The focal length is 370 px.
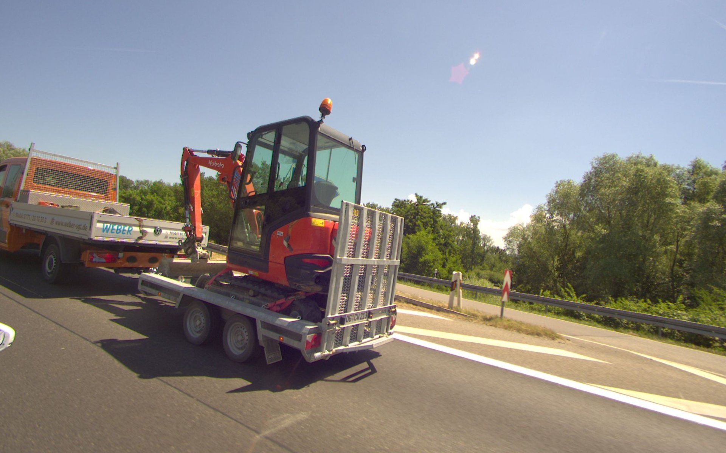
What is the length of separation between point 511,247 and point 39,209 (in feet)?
112

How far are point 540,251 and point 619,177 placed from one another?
8751 millimetres

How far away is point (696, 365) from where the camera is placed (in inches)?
290

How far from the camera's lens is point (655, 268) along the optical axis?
33.4m

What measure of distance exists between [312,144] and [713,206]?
3070cm

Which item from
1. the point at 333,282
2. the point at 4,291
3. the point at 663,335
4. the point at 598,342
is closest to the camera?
the point at 333,282

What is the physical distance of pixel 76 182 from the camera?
758cm

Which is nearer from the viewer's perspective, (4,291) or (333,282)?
(333,282)

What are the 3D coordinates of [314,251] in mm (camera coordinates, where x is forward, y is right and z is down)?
(4178, -569, 166)

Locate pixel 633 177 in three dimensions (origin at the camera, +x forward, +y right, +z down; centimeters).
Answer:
(2929, 2111, -446)

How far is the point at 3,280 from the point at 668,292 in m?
38.5

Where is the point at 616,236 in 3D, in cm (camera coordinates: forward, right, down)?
(2861, 1930, 0)

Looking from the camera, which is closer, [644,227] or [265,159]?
[265,159]

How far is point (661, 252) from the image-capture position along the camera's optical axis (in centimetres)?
3287

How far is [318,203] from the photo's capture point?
12.9 feet

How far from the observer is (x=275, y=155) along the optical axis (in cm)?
545

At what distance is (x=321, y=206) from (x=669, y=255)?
3613cm

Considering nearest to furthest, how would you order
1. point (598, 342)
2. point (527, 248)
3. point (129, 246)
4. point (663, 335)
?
point (129, 246), point (598, 342), point (663, 335), point (527, 248)

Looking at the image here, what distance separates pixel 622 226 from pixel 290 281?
1563 inches

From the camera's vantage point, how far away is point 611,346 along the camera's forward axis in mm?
8202

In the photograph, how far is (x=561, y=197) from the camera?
34.4 m

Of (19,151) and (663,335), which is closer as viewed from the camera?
(663,335)

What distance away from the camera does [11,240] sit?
25.1 feet
